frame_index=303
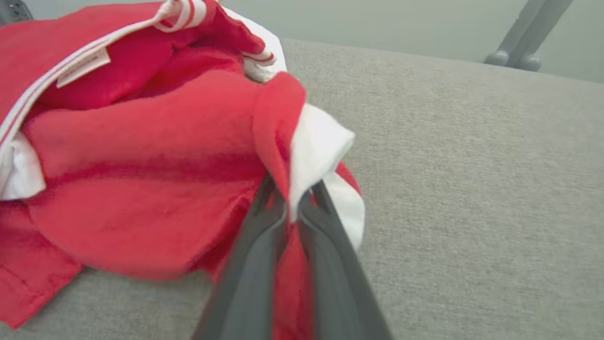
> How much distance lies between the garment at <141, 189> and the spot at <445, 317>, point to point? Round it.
15 centimetres.
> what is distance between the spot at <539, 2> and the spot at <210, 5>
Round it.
61 centimetres.
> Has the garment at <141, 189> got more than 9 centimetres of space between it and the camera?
Yep.
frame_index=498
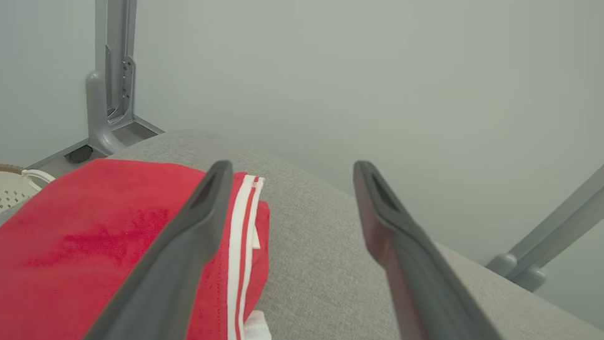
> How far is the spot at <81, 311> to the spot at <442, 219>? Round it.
66 centimetres.
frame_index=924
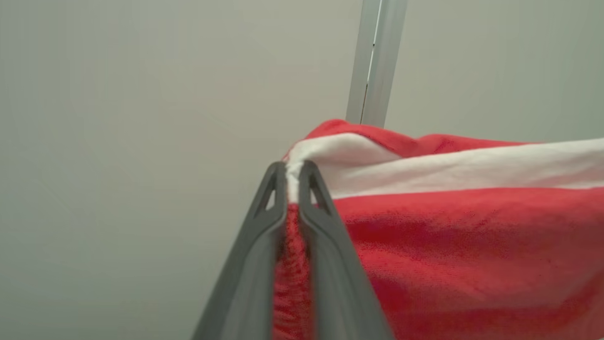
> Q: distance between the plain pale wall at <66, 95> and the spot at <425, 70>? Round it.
54 centimetres.
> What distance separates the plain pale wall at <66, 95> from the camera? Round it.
36 centimetres.
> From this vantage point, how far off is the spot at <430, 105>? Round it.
55 centimetres.
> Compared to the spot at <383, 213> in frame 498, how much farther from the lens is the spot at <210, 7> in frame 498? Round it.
51 centimetres.
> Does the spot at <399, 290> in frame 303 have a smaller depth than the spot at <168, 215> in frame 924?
Yep.
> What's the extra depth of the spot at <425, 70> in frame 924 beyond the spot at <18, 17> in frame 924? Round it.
21 centimetres.
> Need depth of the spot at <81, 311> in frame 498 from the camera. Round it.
14 centimetres.
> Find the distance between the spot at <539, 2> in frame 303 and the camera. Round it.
51 centimetres.
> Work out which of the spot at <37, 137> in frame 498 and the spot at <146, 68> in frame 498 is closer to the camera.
The spot at <37, 137> in frame 498.
